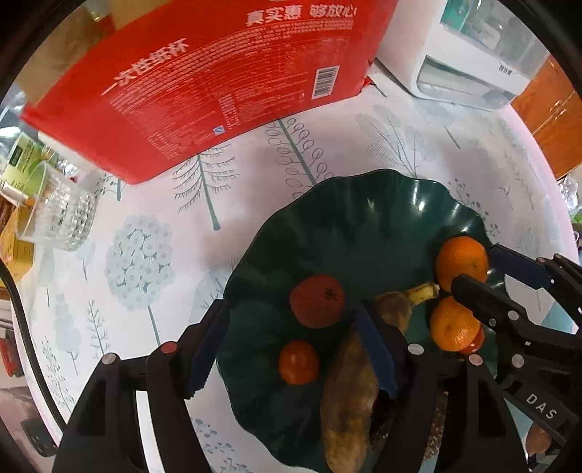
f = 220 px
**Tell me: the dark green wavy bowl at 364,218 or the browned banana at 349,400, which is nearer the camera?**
browned banana

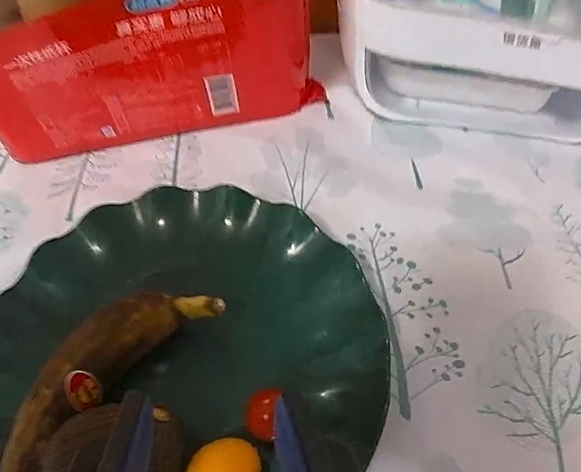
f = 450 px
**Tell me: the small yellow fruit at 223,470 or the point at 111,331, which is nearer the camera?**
small yellow fruit at 223,470

